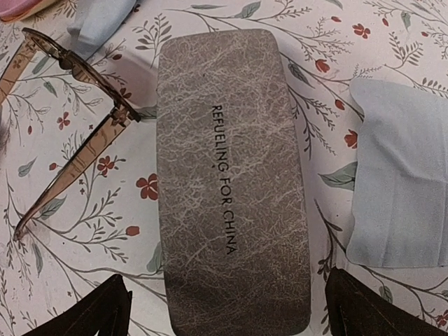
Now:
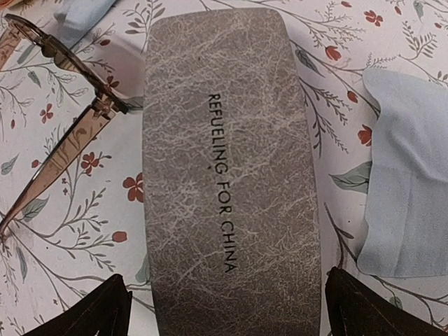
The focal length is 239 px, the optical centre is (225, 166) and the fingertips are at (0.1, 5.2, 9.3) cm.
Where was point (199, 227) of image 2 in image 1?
[204, 215]
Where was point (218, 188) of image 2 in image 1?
[220, 183]
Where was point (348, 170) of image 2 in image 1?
[336, 170]
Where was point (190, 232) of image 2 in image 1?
[197, 220]
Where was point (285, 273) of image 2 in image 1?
[277, 255]
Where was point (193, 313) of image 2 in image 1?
[199, 291]
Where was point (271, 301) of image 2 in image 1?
[266, 280]
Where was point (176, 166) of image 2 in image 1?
[185, 166]
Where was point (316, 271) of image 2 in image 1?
[305, 254]
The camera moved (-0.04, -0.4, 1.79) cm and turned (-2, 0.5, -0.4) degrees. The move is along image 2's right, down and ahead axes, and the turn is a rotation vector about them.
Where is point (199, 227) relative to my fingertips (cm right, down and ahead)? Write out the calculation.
Same point in image 1: (204, 215)
Lens distortion: small
With the camera's turn undone = (204, 215) rotated by (2, -0.5, 0.4) degrees = (202, 206)
Shift in y = 206 - 227 = -21 px
Pixels from centre = 206 - 166 = 40 px
Depth = (focal length * move down - pixels from centre * move ahead) / shift = (239 * (-0.4) - 40 * 1.79) / (-21) = (-95.6 - 71.6) / (-21) = -167.2 / (-21) = 8.0 cm
Right of the camera = (x - centre x) * depth / focal length = (199 - 225) * 8.0 / 239 = -0.9 cm
Down from the camera = (y - centre y) * depth / focal length = (227 - 166) * 8.0 / 239 = 2.0 cm
From the fingertips = (right, down, depth) - fingertips = (-0.9, 2.0, 8.0) - (0.1, 5.2, 9.3) = (-1.0, -3.2, -1.3) cm
Would the fingertips close on that exact spot? no
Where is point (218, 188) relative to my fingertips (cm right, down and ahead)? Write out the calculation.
Same point in image 1: (220, 183)
Lens distortion: small
With the camera's turn undone = (220, 183) rotated by (2, -0.5, 0.4) degrees = (218, 175)
Shift in y = 175 - 188 = -13 px
Pixels from centre = 175 - 166 = 9 px
Depth = (focal length * move down - pixels from centre * move ahead) / shift = (239 * (-0.4) - 9 * 1.79) / (-13) = (-95.6 - 16.11) / (-13) = -111.71 / (-13) = 8.6 cm
Right of the camera = (x - centre x) * depth / focal length = (218 - 225) * 8.6 / 239 = -0.3 cm
Down from the camera = (y - centre y) * depth / focal length = (188 - 166) * 8.6 / 239 = 0.8 cm
From the fingertips = (right, down, depth) - fingertips = (-0.3, 0.8, 8.6) - (0.1, 5.2, 9.3) = (-0.4, -4.4, -0.7) cm
Would the fingertips close on that exact spot? no
